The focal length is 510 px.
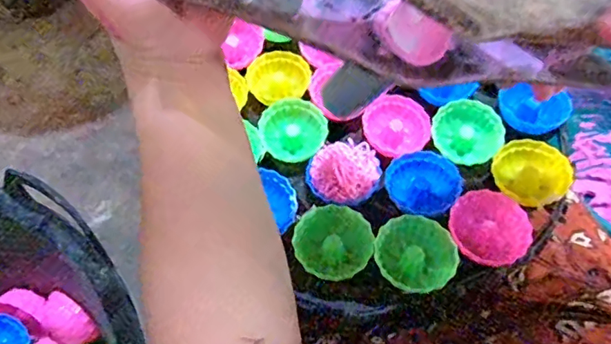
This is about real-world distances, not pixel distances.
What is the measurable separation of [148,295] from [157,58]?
4.75 inches

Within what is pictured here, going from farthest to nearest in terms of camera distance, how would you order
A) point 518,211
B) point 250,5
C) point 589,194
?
1. point 589,194
2. point 518,211
3. point 250,5

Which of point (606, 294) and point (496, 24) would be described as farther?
point (606, 294)

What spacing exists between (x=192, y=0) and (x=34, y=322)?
41.5 cm

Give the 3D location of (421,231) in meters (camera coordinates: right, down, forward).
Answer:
(0.090, 0.045, 0.408)

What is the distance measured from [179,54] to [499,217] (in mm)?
291

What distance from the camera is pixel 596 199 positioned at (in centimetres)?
85.1

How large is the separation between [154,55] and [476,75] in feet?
0.597

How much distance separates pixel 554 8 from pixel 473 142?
0.806 ft

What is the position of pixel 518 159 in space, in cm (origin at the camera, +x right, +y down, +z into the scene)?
(18.7, -1.2, 45.8)

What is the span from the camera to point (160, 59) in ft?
0.844

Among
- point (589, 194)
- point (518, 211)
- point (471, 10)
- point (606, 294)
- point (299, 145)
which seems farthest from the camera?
point (589, 194)

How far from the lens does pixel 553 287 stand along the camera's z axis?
0.557 metres

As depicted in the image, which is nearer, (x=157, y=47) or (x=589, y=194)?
(x=157, y=47)

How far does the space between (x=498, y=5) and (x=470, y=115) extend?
10.17 inches

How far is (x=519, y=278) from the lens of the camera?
57.3 centimetres

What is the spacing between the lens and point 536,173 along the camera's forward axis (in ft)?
1.476

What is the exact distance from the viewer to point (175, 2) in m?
0.241

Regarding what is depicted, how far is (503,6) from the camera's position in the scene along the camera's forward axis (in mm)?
231

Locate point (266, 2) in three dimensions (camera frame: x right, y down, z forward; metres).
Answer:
(-0.020, -0.087, 0.257)

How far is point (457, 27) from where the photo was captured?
0.748 feet

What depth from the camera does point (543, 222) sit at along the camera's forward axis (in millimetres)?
432

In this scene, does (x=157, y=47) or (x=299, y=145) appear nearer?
(x=157, y=47)
